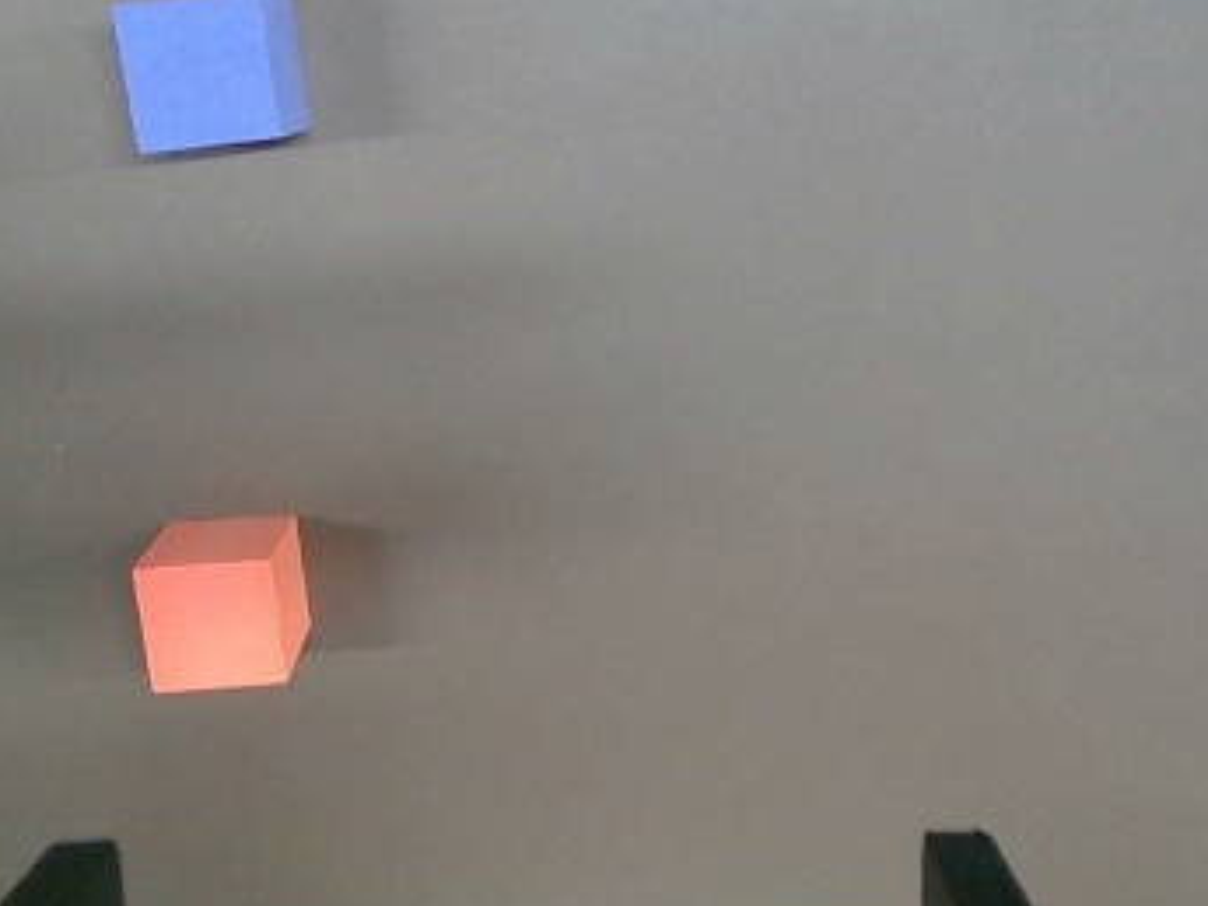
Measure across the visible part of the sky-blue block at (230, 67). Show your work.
Real span: about 6.8 cm
Edge pixels: (128, 81), (298, 59)
Apparent span = sqrt((298 - 128)^2 + (81 - 59)^2) = 171 px
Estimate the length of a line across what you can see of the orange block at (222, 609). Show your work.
Real span: about 7.6 cm
Edge pixels: (216, 523), (228, 687)
Apparent span = sqrt((228 - 216)^2 + (687 - 523)^2) = 164 px
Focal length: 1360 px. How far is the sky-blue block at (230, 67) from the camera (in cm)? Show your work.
Depth = focal length * real span / apparent span = 1360 * 6.8 / 171 = 54.1 cm
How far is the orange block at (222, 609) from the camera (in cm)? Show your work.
Depth = focal length * real span / apparent span = 1360 * 7.6 / 164 = 63.0 cm
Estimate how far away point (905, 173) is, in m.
0.615
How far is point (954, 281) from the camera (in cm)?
62.8
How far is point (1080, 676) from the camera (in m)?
0.678
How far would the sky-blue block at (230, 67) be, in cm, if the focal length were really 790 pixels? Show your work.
Depth = focal length * real span / apparent span = 790 * 6.8 / 171 = 31.4 cm
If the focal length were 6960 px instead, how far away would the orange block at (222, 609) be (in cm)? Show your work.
Depth = focal length * real span / apparent span = 6960 * 7.6 / 164 = 322.5 cm
